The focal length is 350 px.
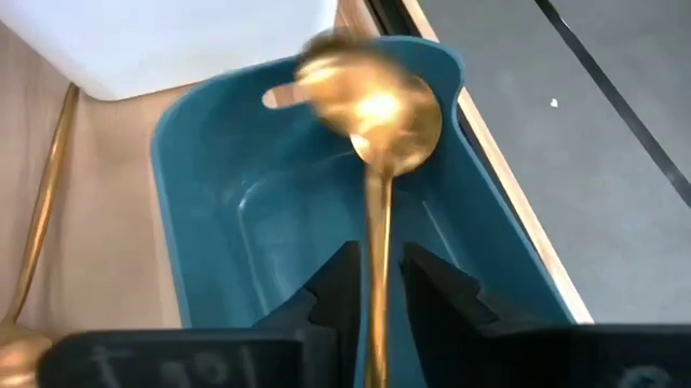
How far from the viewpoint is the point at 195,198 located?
0.15 meters

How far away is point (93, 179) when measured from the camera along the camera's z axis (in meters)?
0.21

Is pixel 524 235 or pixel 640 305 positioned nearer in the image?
pixel 524 235

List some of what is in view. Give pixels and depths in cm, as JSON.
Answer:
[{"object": "teal bin", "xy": [216, 216], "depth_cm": 17.2}, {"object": "gold spoon", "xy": [371, 108], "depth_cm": 15.2}]

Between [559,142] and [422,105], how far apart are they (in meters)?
1.38

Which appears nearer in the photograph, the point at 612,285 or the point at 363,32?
the point at 363,32

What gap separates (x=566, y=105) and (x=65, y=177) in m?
1.60

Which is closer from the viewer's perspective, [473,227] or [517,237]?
[517,237]

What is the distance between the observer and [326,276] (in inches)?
3.12

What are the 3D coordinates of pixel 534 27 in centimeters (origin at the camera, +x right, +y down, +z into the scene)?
(81.9, -74.5, 155.7)

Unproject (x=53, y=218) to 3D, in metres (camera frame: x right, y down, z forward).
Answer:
(-0.171, 0.014, 0.198)

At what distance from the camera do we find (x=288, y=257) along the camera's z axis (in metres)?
0.20

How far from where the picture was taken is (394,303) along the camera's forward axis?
0.624 ft

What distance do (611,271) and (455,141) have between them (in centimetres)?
126.1

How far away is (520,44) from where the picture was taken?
1.50 meters

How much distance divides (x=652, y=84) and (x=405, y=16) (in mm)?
1763

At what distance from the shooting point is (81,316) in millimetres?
179

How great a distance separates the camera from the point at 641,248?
116.9 centimetres
